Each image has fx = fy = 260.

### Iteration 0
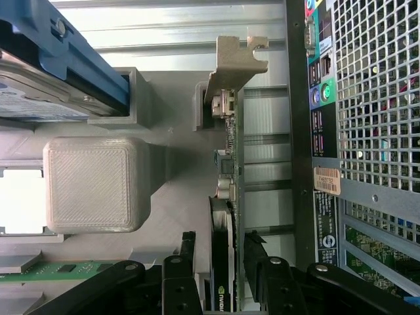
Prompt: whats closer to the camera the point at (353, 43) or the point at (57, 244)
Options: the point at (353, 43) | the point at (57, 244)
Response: the point at (353, 43)

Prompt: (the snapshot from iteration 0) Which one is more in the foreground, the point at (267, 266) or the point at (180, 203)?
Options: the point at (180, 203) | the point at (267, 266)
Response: the point at (267, 266)


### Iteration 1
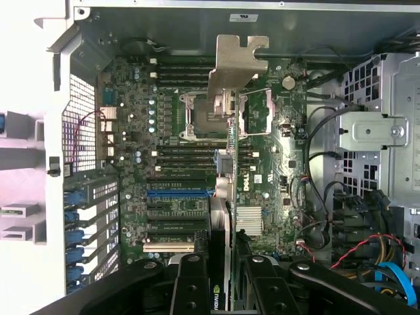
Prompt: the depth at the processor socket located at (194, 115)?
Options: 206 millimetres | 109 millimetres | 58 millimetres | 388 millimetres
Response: 388 millimetres

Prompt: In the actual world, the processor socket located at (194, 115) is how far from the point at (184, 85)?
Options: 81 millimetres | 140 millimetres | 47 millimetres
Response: 47 millimetres

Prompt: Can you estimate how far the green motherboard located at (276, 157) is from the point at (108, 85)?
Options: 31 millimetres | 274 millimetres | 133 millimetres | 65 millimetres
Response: 274 millimetres

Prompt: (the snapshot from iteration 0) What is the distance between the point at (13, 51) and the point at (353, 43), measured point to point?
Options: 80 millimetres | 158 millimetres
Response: 158 millimetres

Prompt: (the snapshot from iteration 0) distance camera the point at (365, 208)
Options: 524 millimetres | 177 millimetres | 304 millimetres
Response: 177 millimetres

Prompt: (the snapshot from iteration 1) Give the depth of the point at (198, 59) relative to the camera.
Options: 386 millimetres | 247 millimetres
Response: 386 millimetres

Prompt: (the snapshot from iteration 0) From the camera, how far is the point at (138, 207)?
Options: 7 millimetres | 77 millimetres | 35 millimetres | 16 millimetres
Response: 77 millimetres

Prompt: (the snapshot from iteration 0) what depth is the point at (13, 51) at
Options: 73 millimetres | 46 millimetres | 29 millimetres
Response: 73 millimetres

